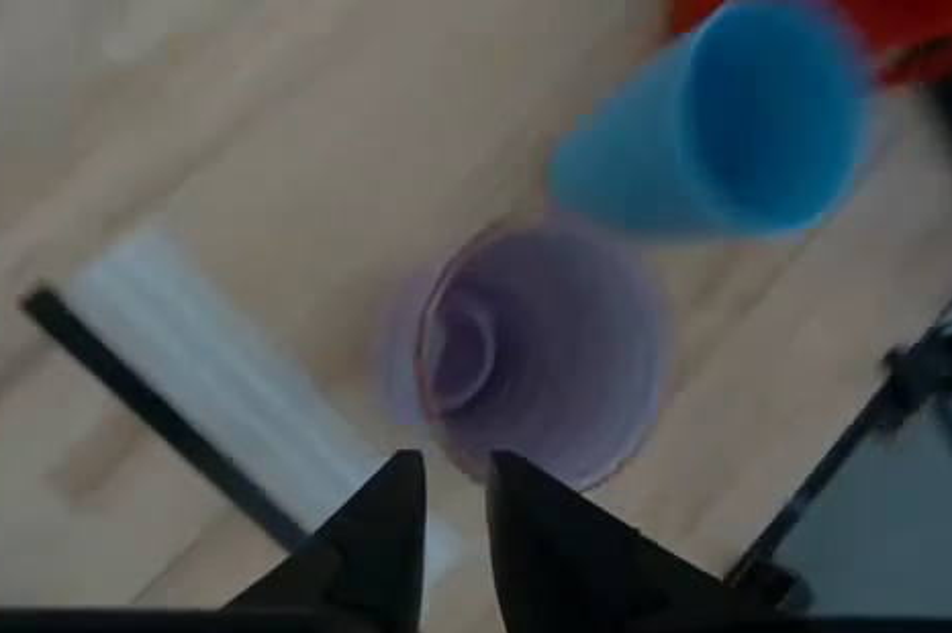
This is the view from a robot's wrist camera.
find the forward offset of the light-blue cup from the fingertips along the tool axis
Round it. -> 19 cm.
The white strip seen at (x=139, y=297) — left of the gripper or not? -> Yes.
How far ahead along the tool axis is the white strip seen at (x=139, y=297) from the TCP? Round it. -> 15 cm.
how far up or down should you move the gripper, in its own frame, to line up on the light-blue cup? Round it. -> Up 5 cm.
